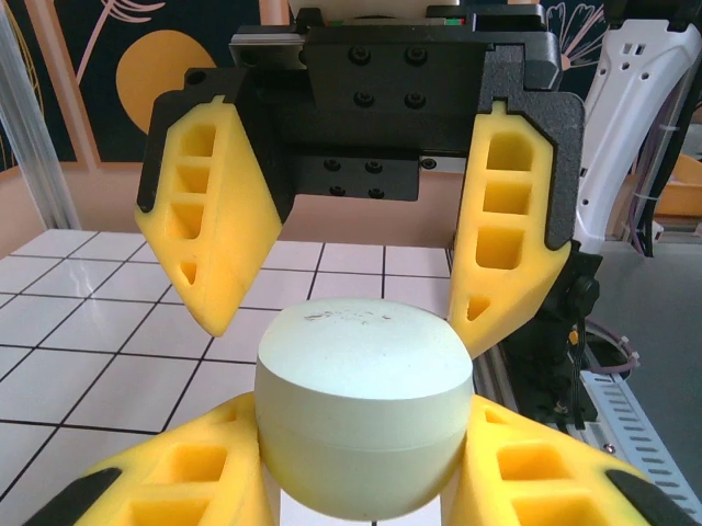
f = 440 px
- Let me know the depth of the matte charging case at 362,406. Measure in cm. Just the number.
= 6.2
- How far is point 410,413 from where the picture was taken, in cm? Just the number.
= 6.3
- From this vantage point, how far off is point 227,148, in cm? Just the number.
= 12.0
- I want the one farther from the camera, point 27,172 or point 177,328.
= point 27,172
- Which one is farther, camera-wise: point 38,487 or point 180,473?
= point 38,487
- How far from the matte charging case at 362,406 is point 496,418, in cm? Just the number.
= 3.1
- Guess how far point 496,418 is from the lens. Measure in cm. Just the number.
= 7.9
